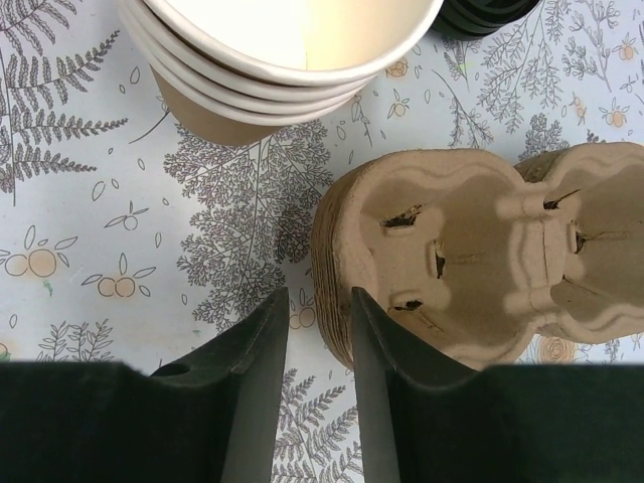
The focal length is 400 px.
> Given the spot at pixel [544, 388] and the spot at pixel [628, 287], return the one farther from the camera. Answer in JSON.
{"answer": "spot at pixel [628, 287]"}
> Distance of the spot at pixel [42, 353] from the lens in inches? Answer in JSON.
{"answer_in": 7.1}
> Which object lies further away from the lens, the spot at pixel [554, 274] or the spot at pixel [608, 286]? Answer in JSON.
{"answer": "spot at pixel [608, 286]"}
